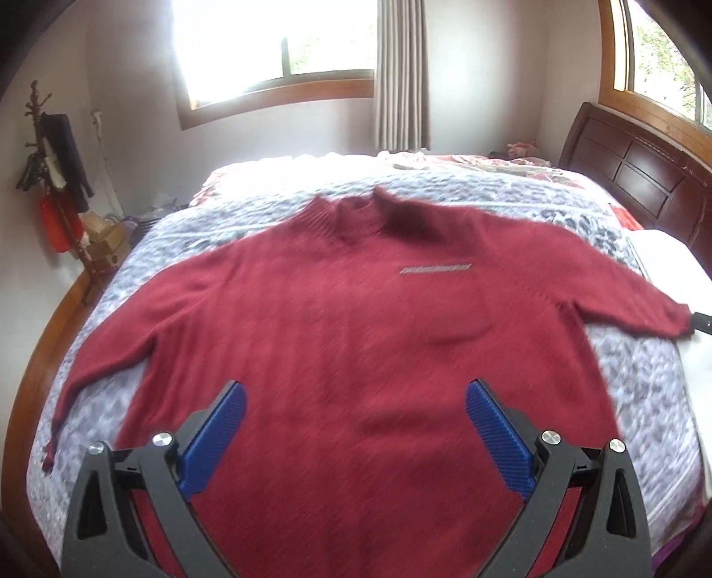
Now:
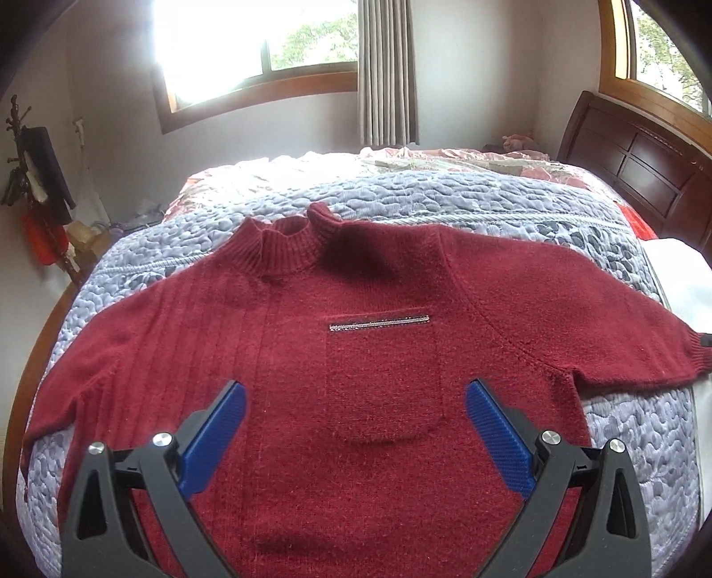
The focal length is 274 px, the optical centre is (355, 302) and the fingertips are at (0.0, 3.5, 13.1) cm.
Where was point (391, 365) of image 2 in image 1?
[449, 294]
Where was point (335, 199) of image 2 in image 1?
[387, 186]
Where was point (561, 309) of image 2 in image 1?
[561, 264]
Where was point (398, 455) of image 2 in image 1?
[462, 350]
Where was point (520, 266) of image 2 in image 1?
[529, 236]
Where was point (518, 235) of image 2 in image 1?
[526, 217]
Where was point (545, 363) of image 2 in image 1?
[552, 296]
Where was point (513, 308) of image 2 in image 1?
[526, 262]
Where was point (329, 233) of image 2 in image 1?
[390, 208]
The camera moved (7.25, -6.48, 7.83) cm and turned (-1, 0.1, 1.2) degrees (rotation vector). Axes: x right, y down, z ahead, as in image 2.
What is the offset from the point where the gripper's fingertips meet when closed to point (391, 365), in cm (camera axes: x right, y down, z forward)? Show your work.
Same point in image 1: (449, 294)
Lens distortion: small
Corrected for the turn = (449, 294) rotated by (1, -0.1, -1.2) degrees = (448, 287)
Parallax in y = 287 − 365 = -78 px
Pixels from centre = 287 − 302 = -15 px
Depth = (focal length × move down − pixels from centre × move ahead) / parallax = (274 × (-6.48) − (-15) × 7.83) / (-78) = (-1775.52 − (-117.45)) / (-78) = -1658.07 / (-78) = 21.3 cm
Right of the camera = (x − centre x) × depth / focal length = (391 − 355) × 21.3 / 274 = 2.8 cm
Down from the camera = (y − centre y) × depth / focal length = (365 − 302) × 21.3 / 274 = 4.9 cm
Offset = (right, down, depth) − fingertips = (2.8, 4.9, 21.3) − (0.0, 3.5, 13.1) = (2.8, 1.4, 8.2) cm
If I closed now, would that point be between the fingertips? no
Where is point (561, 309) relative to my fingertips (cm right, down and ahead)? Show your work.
Same point in image 1: (561, 264)
Lens distortion: too large to triangulate
Depth ≈ 20.3 cm
Right of the camera ≈ 19.3 cm
Down from the camera ≈ 0.6 cm
Offset = (right, down, depth) − fingertips = (19.3, 0.6, 20.3) − (0.0, 3.5, 13.1) = (19.3, -2.9, 7.2) cm
If I closed now, would that point be between the fingertips? no
